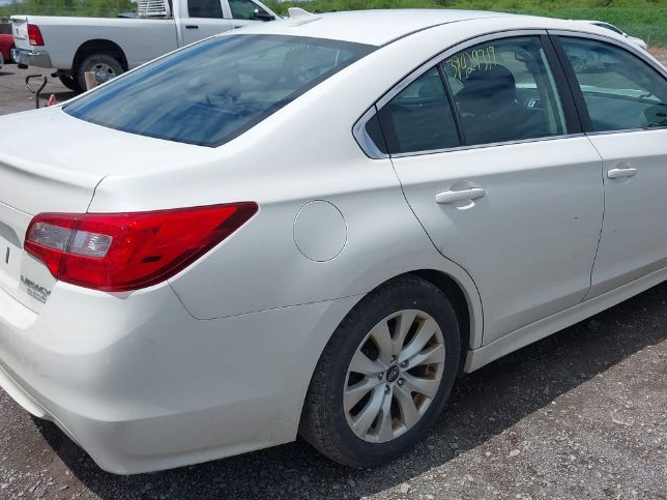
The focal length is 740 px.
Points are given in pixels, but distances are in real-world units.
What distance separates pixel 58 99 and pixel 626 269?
13.8 meters

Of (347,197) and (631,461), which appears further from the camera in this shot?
(631,461)

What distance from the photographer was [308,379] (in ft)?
8.06

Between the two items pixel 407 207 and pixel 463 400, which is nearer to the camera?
pixel 407 207

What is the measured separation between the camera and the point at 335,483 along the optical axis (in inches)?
109

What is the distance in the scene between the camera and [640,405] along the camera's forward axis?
3304mm

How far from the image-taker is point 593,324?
4156 millimetres

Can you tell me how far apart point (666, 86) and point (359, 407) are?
2.54m

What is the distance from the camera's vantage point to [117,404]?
2.17 meters

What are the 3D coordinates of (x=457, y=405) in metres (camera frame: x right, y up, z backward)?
(0.56, -0.70, -3.32)

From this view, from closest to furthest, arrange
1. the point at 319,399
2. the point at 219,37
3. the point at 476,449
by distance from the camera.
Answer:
the point at 319,399 → the point at 476,449 → the point at 219,37

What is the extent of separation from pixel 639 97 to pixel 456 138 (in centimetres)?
149

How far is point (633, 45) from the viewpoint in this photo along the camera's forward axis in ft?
12.6

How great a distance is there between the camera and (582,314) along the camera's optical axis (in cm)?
354

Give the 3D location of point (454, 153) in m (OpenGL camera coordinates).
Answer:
(0.46, 0.37, -2.81)

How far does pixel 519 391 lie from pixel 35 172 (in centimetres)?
227

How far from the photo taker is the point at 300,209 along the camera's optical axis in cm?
234

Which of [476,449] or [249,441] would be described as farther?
[476,449]

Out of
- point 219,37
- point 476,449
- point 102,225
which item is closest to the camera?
point 102,225

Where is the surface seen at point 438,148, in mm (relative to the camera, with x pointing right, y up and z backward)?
(397, 383, -2791)

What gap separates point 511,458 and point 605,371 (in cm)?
97

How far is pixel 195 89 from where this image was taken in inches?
116

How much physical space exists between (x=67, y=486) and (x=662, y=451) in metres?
2.30
